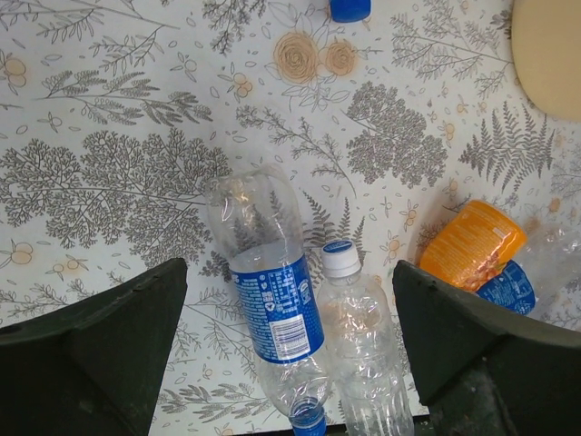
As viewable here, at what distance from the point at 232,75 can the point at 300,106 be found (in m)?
0.059

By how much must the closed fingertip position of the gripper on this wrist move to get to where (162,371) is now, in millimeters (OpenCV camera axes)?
(-43, 33, -27)

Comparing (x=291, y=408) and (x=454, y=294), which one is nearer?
(x=454, y=294)

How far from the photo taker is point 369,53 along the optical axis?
309 millimetres

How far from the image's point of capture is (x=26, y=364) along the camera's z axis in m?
0.061

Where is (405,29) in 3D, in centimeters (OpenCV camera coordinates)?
(10.3, -17.5, 31.9)

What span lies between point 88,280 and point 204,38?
0.193 meters

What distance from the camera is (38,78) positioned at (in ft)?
0.725

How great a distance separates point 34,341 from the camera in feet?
0.209

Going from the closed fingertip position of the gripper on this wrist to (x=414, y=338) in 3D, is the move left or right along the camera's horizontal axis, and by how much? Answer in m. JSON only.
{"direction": "right", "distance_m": 0.044}

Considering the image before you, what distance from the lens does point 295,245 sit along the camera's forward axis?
25.1 centimetres

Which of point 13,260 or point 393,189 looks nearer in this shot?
point 13,260

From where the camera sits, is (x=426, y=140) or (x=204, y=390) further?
(x=426, y=140)

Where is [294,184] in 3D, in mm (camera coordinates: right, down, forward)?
(2, -31, 303)

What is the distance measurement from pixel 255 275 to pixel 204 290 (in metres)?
0.065

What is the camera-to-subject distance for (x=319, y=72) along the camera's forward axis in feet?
0.963

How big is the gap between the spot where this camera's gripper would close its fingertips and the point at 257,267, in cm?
9.8

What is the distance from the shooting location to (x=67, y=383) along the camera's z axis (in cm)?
7.2

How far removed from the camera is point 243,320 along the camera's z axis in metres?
0.305

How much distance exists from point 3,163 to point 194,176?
0.389ft

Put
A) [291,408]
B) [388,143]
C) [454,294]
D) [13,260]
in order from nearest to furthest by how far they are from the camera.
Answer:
[454,294], [13,260], [291,408], [388,143]

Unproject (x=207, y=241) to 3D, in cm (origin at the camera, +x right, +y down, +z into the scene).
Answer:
(-6.7, 1.6, 28.1)

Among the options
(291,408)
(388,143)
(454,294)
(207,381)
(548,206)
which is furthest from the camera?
(548,206)

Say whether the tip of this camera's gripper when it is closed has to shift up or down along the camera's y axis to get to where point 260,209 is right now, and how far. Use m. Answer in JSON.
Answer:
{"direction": "up", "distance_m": 0.029}

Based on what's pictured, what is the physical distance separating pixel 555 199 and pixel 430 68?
0.260 metres

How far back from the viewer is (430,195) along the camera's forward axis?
14.35 inches

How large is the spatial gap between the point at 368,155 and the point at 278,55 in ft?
0.386
